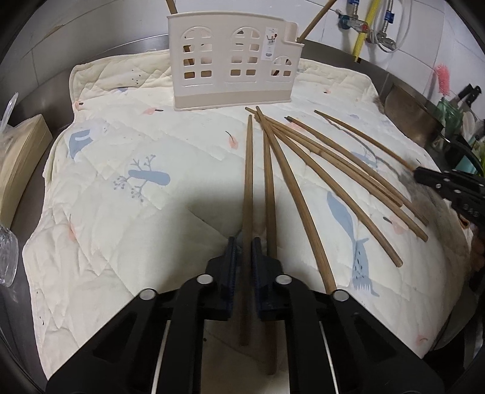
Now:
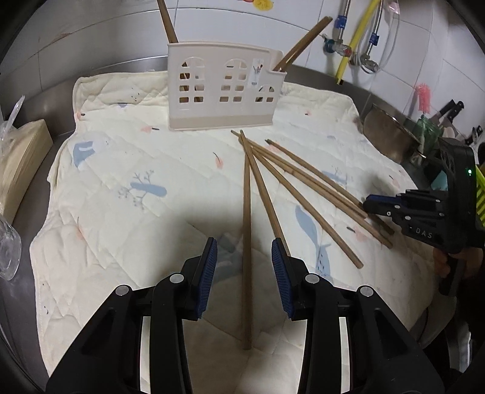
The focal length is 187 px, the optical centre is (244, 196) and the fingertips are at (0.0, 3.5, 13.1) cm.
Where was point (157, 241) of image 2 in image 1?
[158, 240]
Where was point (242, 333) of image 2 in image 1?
[265, 354]
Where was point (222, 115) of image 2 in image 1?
[234, 91]
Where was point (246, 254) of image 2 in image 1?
[271, 253]
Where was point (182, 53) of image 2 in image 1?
[184, 24]
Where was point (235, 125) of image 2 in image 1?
[250, 102]
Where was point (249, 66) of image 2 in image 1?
[262, 35]
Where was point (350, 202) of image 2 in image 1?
[384, 187]
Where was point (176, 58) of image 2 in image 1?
[178, 29]
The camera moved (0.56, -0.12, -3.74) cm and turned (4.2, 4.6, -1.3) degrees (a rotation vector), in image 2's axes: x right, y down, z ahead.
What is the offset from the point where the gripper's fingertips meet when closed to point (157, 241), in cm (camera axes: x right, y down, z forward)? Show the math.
Same point in image 1: (158, 240)
Lens distortion: significant, but it mostly cancels in the depth
Corrected for the turn = (158, 240) rotated by (-4.2, -4.6, 1.3) degrees = (136, 255)
Shift in x = 136 − 157 = -21 px
Pixels from centre = 136 − 244 = -108 px
Depth = (focal length × move right − pixels from centre × move ahead) / shift = (187 × 0.56 − (-108) × (-3.74)) / (-21) = (104.72 − 403.92) / (-21) = -299.2 / (-21) = 14.2 cm
Right of the camera ≈ -7.3 cm
Down from the camera ≈ 3.8 cm
From the fingertips = (right, down, depth) − fingertips = (-7.3, 3.8, 14.2) − (0.0, 3.5, 13.1) = (-7.3, 0.3, 1.1) cm
Is that point where the fingertips would close? no
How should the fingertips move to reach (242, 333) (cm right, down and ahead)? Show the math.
Same point in image 1: (265, 354)
Lens distortion: too large to triangulate
Depth by eye ≈ 11.2 cm
Right of the camera ≈ -0.2 cm
Down from the camera ≈ 10.2 cm
From the fingertips = (right, down, depth) − fingertips = (-0.2, 10.2, 11.2) − (0.0, 3.5, 13.1) = (-0.2, 6.7, -1.9) cm
Is that point where the fingertips would close? no
